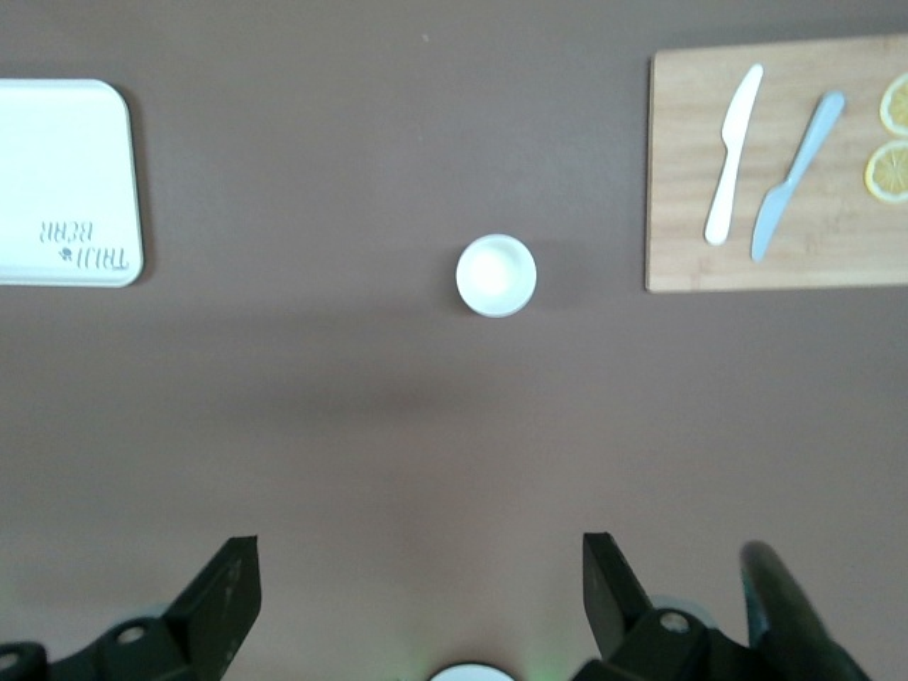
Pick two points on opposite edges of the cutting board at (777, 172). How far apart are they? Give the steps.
Real size ≈ 24.2 cm
Endpoints: (777, 43), (777, 287)
Size in pixels = 287 - 43 = 244 px
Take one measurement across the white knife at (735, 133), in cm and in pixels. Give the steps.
Real size ≈ 17.2 cm
Endpoints: (711, 243), (749, 69)
Size in pixels = √((749 - 711)² + (243 - 69)²) = 178 px
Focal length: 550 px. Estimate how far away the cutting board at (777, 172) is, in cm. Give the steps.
Depth = focal length · real size / size in pixels = 550 · 24.2 / 244 = 54.5 cm
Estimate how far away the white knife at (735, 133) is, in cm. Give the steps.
Depth = focal length · real size / size in pixels = 550 · 17.2 / 178 = 53.1 cm
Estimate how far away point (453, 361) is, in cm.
63.0
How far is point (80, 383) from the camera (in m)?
0.666
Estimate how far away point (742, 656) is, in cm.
10.1
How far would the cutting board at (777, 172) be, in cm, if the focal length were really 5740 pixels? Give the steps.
Depth = focal length · real size / size in pixels = 5740 · 24.2 / 244 = 569.3 cm
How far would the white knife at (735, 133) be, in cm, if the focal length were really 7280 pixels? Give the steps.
Depth = focal length · real size / size in pixels = 7280 · 17.2 / 178 = 703.5 cm
